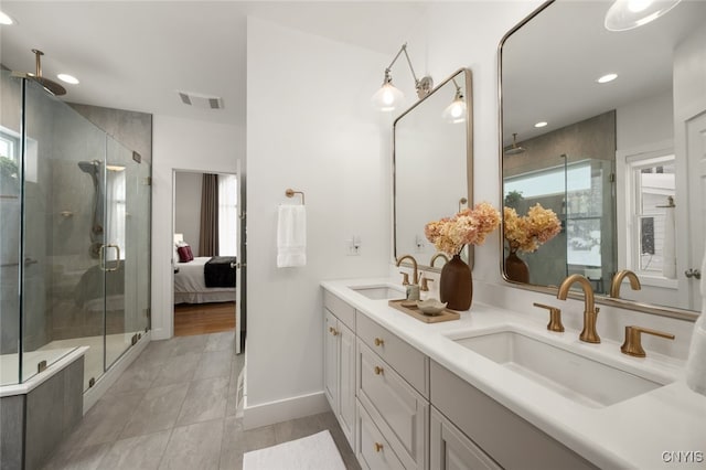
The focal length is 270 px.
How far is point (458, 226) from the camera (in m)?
1.187
